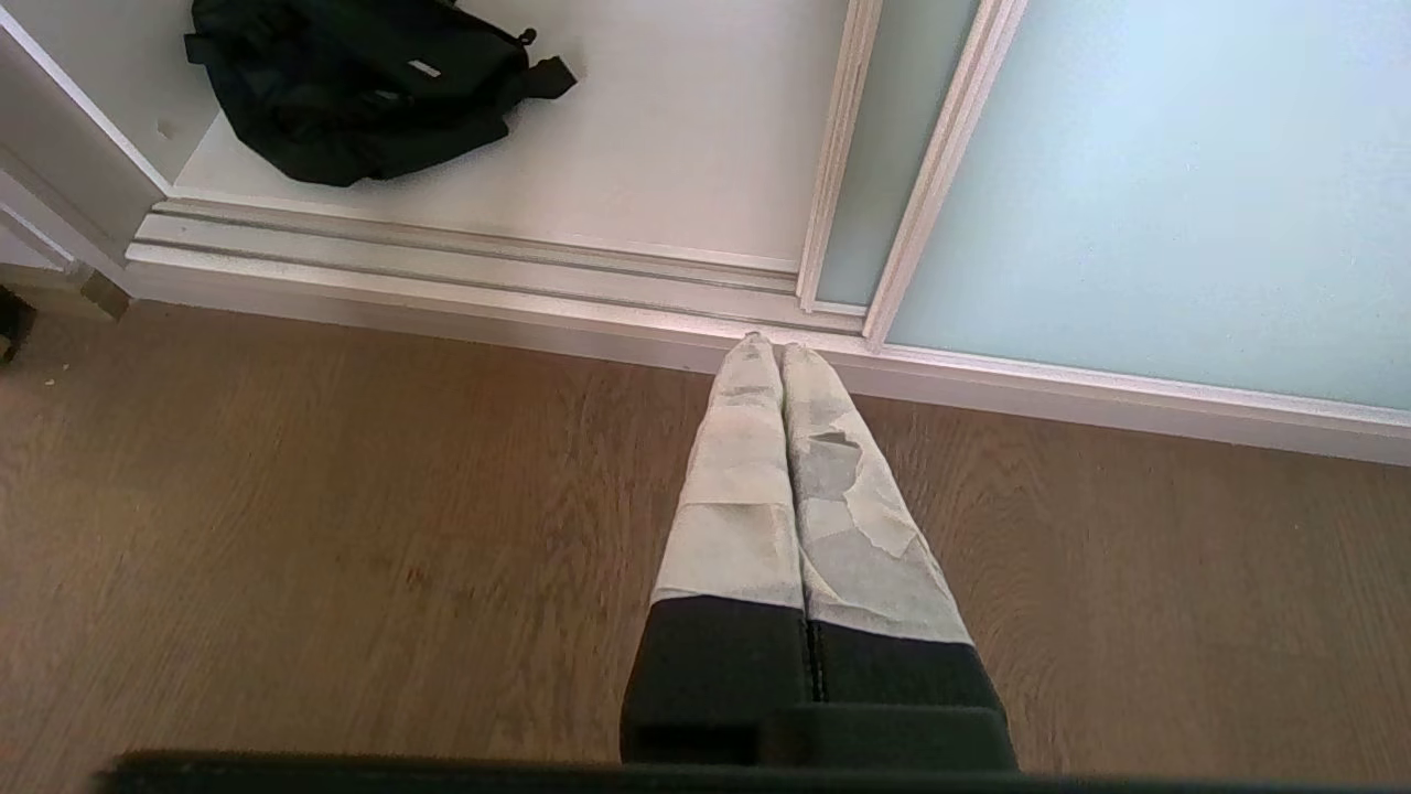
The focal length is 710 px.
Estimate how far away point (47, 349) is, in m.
0.80
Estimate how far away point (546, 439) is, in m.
0.78
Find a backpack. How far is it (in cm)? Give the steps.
Location: (369, 86)
Edges: (215, 93), (562, 93)
Size in the image = 562 − 215 = 347 px
Physical size ≈ 39.2 cm
Distance = focal length × physical size ÷ size in the image = 710 × 39.2 ÷ 347 = 80.2 cm
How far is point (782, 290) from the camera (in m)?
0.78
